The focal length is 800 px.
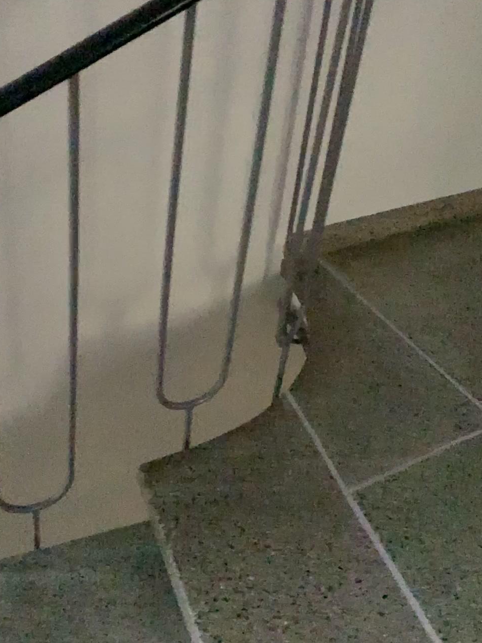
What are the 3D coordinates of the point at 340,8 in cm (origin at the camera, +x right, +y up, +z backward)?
(21, 67, -168)

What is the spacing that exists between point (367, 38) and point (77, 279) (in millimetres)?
876

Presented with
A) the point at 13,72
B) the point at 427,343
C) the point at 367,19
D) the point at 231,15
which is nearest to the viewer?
the point at 13,72

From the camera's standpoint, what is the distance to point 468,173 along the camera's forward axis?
7.71ft

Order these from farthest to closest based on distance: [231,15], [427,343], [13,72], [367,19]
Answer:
[427,343] > [367,19] > [231,15] > [13,72]

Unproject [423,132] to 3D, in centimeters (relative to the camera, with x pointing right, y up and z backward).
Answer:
(49, 51, -214)

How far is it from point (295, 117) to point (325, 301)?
467mm

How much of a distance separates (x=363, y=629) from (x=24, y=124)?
1.08 meters

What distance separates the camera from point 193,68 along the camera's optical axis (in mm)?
1683

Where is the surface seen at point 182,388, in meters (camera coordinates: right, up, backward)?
(-0.16, -0.18, -2.22)

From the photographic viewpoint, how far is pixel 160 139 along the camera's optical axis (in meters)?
1.70

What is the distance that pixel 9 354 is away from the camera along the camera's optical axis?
184cm

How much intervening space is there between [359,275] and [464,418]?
1.73 ft

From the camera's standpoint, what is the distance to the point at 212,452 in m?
1.59

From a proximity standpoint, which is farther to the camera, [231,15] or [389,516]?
[231,15]

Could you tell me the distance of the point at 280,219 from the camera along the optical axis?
2007mm

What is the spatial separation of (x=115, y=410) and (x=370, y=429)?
29.7 inches

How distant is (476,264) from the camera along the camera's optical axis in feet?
7.26

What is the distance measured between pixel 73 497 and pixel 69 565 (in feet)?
2.01

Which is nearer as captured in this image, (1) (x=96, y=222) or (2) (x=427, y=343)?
(1) (x=96, y=222)

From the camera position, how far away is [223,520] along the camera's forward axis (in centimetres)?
146

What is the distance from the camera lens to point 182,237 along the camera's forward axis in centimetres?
192
